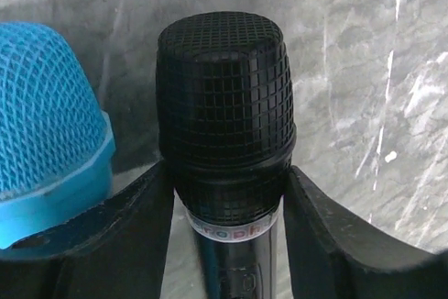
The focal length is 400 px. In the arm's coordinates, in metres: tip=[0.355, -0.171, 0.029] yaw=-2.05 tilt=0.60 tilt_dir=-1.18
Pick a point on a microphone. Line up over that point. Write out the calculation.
Microphone: at (3, 122)
Where the gripper would land: (230, 170)
Gap right in the picture ≈ -0.063 m
Gap up in the picture ≈ 0.043 m
Picture right, in the arm's axes = (cos(yaw), sin(yaw)) = (cos(-2.05), sin(-2.05)) = (-0.461, -0.887)
Picture up, in the arm's axes = (-sin(yaw), cos(yaw)) = (0.887, -0.461)
Move = gap right × picture right + gap up × picture up = -0.063 × (-0.461, -0.887) + 0.043 × (0.887, -0.461) = (0.067, 0.036) m
Goal = tip + move = (0.355, -0.171) + (0.067, 0.036) = (0.422, -0.135) m
Distance to move = √(0.067² + 0.036²) = 0.076 m
Already lined up (within 0.02 m)? 0.076 ≥ 0.02, so no
